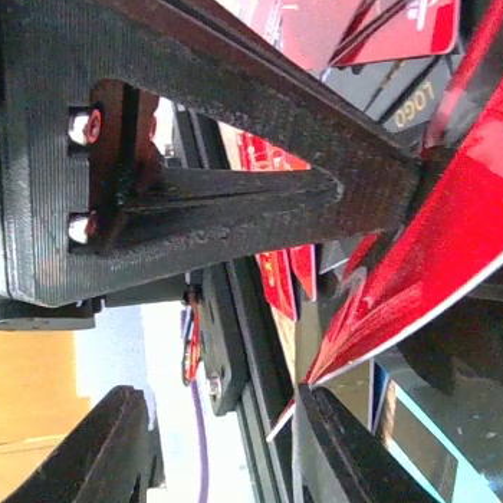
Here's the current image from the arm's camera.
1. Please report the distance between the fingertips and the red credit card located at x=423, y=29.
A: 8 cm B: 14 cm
A
